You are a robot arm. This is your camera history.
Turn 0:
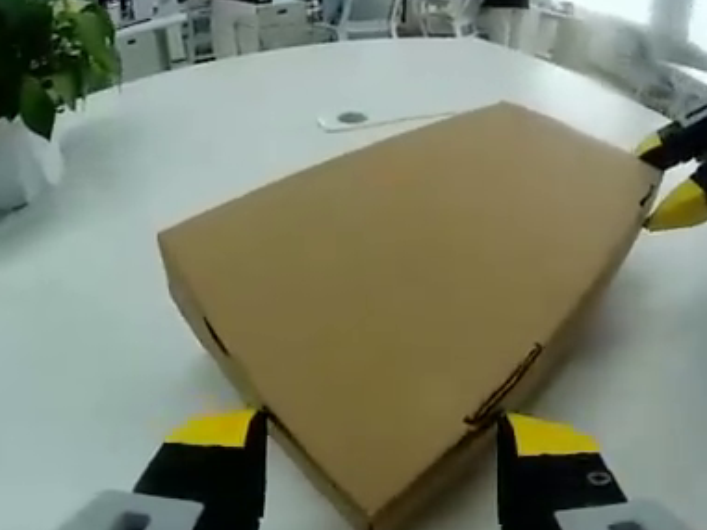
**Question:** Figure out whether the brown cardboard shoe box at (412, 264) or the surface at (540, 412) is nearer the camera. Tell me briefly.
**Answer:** The brown cardboard shoe box at (412, 264) is nearer the lens.

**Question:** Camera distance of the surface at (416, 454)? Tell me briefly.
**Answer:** Approximately 3.7 inches.

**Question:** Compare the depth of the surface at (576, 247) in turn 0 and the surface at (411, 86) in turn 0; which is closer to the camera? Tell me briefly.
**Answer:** That's the surface at (576, 247) in turn 0.

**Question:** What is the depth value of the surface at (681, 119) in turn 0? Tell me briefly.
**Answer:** 8.2 inches or so.

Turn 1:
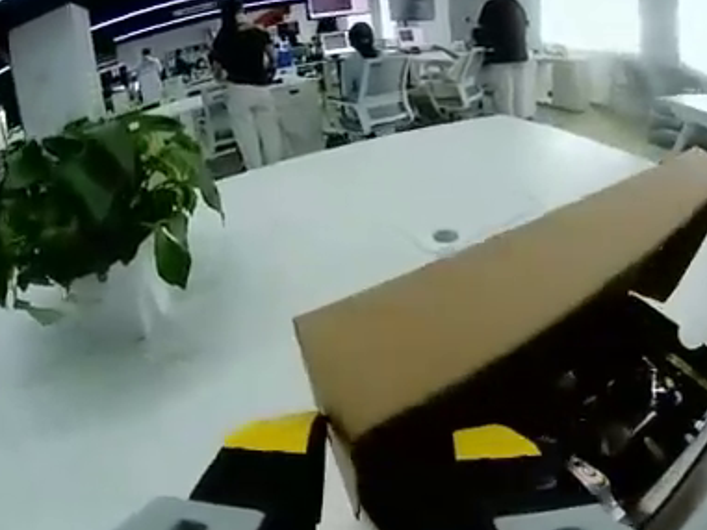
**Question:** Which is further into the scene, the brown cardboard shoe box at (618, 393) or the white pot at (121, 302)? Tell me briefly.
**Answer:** That's the white pot.

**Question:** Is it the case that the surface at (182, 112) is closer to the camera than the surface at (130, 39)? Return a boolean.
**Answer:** true

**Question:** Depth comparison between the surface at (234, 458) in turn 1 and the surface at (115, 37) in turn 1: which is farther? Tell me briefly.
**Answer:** The surface at (115, 37) in turn 1 sits farther back.

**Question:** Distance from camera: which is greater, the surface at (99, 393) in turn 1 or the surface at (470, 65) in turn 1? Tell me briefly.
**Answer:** The more distant is the surface at (470, 65) in turn 1.

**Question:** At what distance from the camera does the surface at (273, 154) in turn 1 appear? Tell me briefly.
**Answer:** 108.5 inches or so.

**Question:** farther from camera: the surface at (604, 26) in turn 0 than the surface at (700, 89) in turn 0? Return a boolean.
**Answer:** true

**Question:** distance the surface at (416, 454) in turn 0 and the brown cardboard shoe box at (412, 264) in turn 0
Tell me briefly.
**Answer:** They're about 2.8 inches apart.

